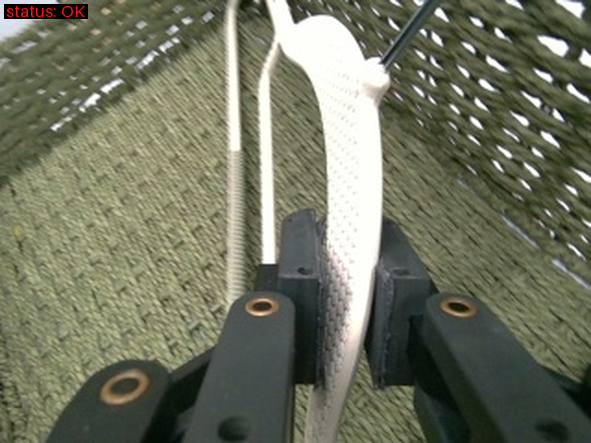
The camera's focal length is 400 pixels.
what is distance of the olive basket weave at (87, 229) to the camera Approximately 9.5 in.
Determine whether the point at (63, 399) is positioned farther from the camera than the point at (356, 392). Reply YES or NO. YES
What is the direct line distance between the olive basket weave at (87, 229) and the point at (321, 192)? Best guess: 5.7 in.
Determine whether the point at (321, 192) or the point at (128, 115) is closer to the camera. The point at (321, 192), it seems.
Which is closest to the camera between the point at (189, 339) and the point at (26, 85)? Closer: the point at (189, 339)
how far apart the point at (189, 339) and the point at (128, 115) About 6.4 in apart.
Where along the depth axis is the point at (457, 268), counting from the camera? Approximately 7.1 in.
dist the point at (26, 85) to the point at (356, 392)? About 10.3 in, straight-line.
